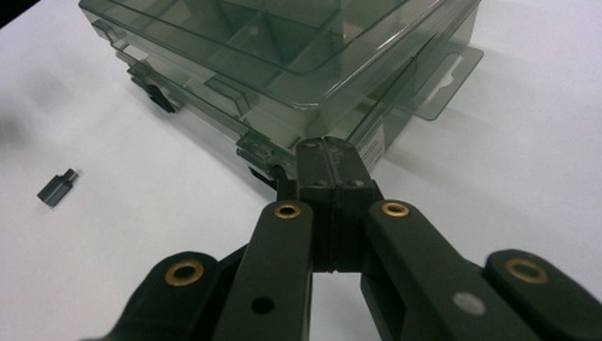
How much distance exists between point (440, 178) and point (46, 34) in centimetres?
46.4

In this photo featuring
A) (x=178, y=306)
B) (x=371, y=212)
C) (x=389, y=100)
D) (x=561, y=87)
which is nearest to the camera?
(x=178, y=306)

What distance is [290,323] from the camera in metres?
0.05

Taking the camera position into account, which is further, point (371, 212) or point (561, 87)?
point (561, 87)

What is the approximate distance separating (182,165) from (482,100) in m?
0.17

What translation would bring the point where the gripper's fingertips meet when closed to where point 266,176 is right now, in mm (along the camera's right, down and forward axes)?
(-24, -6, 28)

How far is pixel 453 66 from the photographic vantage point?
129 mm

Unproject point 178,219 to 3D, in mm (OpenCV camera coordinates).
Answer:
(-68, 27, 173)

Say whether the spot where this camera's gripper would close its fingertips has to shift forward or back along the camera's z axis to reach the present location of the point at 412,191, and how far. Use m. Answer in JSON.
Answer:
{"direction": "forward", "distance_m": 0.031}

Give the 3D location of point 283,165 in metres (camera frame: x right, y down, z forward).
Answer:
(-0.007, -0.003, 0.131)

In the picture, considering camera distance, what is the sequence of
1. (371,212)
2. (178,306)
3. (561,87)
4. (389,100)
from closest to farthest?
(178,306), (371,212), (389,100), (561,87)

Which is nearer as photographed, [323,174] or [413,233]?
[413,233]

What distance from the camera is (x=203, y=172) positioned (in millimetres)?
185

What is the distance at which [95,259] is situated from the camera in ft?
0.58

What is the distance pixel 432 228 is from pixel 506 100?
0.398 feet

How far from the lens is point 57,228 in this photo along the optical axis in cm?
19.8

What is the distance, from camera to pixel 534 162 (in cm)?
13.5

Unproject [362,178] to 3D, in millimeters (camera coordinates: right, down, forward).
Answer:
(17, 2, 85)

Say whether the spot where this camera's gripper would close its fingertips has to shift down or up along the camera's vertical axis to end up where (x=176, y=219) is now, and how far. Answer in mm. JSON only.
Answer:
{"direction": "down", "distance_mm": 19}

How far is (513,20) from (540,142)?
0.09m

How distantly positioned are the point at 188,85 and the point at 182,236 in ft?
0.27

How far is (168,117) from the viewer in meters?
0.22

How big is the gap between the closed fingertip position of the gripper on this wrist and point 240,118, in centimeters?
5.2

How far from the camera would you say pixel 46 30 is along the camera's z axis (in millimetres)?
372

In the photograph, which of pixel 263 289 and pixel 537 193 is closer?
pixel 263 289

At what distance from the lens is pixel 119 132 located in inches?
8.97

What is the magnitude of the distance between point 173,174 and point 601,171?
0.21 metres
